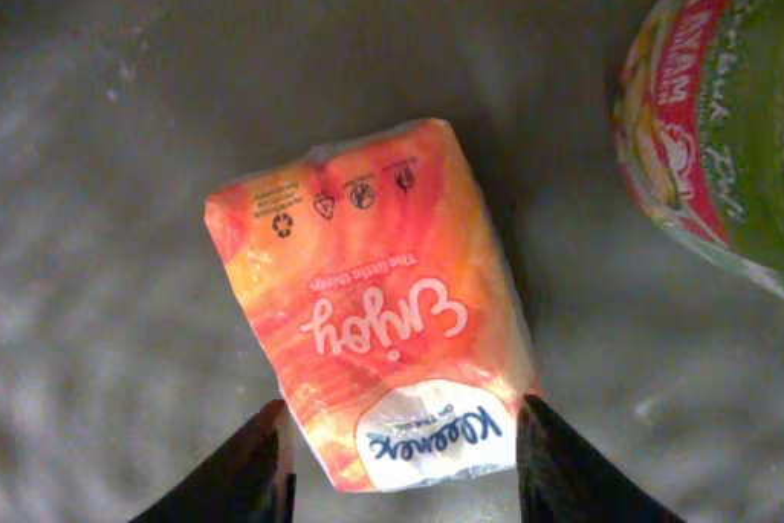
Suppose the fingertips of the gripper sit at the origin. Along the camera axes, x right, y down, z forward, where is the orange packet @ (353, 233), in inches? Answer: -0.3, -1.4, -0.2
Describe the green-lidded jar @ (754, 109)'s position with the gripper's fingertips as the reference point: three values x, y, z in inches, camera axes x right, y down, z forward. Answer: 1.6, -2.0, -1.5
